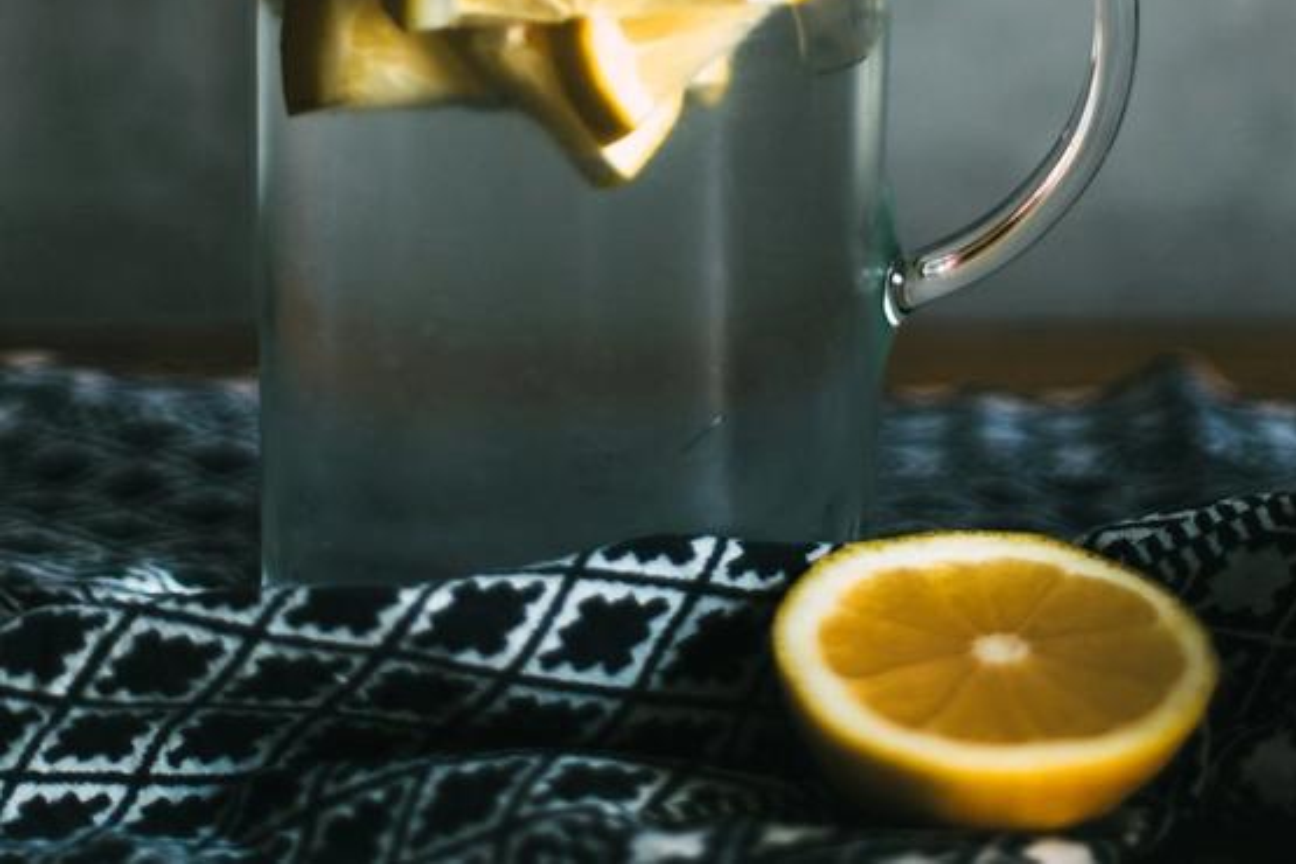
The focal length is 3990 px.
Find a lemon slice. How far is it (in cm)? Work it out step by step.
Pixel: (988, 678)
Opposite edges: (774, 650), (1208, 697)
Span in pixels = sqrt((1208 - 774)**2 + (697 - 650)**2) = 437 px
True span ~ 7.0 cm
Depth = focal length * true span / span in pixels = 3990 * 7.0 / 437 = 63.9 cm
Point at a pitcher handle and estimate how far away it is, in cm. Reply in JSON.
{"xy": [1105, 36], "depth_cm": 73.2}
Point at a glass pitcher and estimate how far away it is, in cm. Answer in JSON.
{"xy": [594, 45], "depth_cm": 66.9}
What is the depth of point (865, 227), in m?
0.730
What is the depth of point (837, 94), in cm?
71.3
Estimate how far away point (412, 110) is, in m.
0.687
